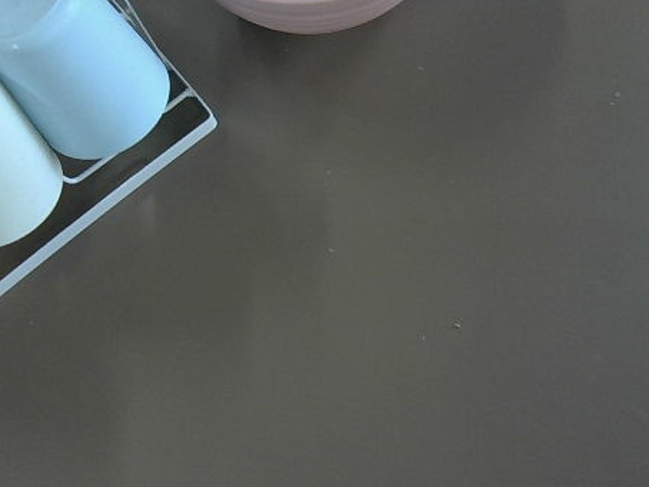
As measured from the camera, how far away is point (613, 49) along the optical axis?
43.5cm

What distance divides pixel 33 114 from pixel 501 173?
0.271 meters

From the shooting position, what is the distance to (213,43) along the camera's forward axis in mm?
441

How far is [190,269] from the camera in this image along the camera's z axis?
412 mm

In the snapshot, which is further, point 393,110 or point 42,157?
point 393,110

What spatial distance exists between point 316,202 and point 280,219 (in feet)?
0.082

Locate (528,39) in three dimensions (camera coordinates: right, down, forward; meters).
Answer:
(0.135, -0.135, 0.437)

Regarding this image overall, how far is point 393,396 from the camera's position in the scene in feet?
1.294

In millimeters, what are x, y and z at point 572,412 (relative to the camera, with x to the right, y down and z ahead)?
(145, 99, 390)

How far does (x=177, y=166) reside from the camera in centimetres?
42.5

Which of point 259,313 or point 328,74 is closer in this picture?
point 259,313

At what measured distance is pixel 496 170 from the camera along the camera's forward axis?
0.420 meters

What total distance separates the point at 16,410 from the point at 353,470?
203 mm

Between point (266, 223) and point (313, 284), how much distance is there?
49 mm

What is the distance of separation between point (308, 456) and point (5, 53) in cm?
26.4

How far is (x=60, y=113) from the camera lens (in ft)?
1.029

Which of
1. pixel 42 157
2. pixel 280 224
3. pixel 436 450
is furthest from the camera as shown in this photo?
pixel 280 224

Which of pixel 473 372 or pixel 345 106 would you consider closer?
pixel 473 372

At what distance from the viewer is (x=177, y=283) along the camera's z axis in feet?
1.346

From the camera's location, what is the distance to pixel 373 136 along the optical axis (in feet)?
1.397

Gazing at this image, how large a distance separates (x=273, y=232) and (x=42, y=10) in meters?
0.184

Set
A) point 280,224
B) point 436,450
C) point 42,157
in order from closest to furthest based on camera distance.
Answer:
point 42,157, point 436,450, point 280,224

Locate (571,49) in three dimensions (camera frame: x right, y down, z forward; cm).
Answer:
(16.2, -12.8, 43.5)
